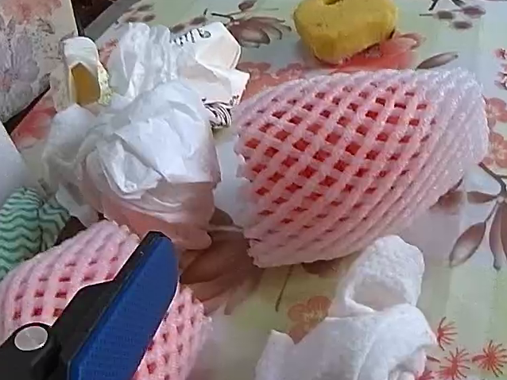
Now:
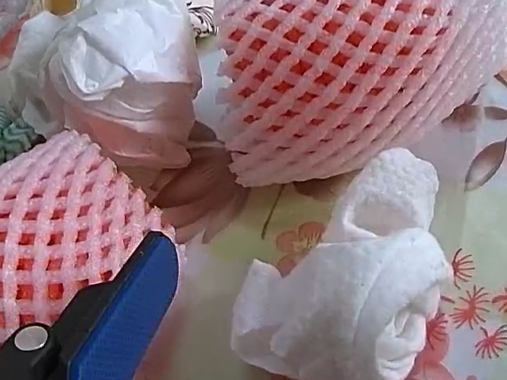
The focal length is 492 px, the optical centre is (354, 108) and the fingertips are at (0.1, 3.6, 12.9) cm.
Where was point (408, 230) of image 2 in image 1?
[399, 306]
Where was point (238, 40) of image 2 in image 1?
[254, 147]
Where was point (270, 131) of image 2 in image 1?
[282, 223]
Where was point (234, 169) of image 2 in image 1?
[251, 254]
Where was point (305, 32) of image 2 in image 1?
[311, 143]
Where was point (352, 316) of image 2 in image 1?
[352, 375]
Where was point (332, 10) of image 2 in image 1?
[333, 123]
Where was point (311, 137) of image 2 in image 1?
[317, 227]
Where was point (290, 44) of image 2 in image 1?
[298, 152]
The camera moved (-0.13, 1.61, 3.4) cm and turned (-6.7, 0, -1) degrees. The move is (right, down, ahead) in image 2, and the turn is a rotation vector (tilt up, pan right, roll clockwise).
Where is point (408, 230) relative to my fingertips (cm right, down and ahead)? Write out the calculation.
In image 1: (399, 306)
Lens distortion: large, but it has little effect on this depth
Corrected for the turn = (399, 306) rotated by (6.7, 0, 1) degrees = (394, 243)
Shift in x = 394 − 408 = -14 px
Pixels from centre = 394 − 354 = 40 px
Depth = (focal length × move right − pixels from centre × move ahead) ÷ shift = (492 × (-0.13) − 40 × 3.4) ÷ (-14) = (-63.96 − 136) ÷ (-14) = -199.96 ÷ (-14) = 14.3 cm
Right of the camera = (x − centre x) × depth ÷ focal length = (408 − 354) × 14.3 ÷ 492 = 1.6 cm
Down from the camera = (y − centre y) × depth ÷ focal length = (230 − 108) × 14.3 ÷ 492 = 3.5 cm
From the fingertips = (right, down, depth) − fingertips = (1.6, 3.5, 14.3) − (0.1, 3.6, 12.9) = (1.5, -0.1, 1.4) cm
Would closing now pinch that exact spot? maybe
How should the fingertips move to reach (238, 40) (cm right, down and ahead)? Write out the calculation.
In image 1: (254, 147)
Lens distortion: small
Corrected for the turn = (254, 147) rotated by (6.7, 0, 1) degrees = (254, 88)
Shift in y = 88 − 40 = 48 px
Pixels from centre = 88 − 108 = -20 px
Depth = (focal length × move down − pixels from centre × move ahead) ÷ shift = (492 × 1.61 − (-20) × 3.4) ÷ 48 = (792.12 − (-68)) ÷ 48 = 860.12 ÷ 48 = 17.9 cm
Right of the camera = (x − centre x) × depth ÷ focal length = (238 − 354) × 17.9 ÷ 492 = -4.2 cm
Down from the camera = (y − centre y) × depth ÷ focal length = (40 − 108) × 17.9 ÷ 492 = -2.5 cm
From the fingertips = (right, down, depth) − fingertips = (-4.2, -2.5, 17.9) − (0.1, 3.6, 12.9) = (-4.3, -6.1, 5.0) cm
Would closing now pinch that exact spot? no
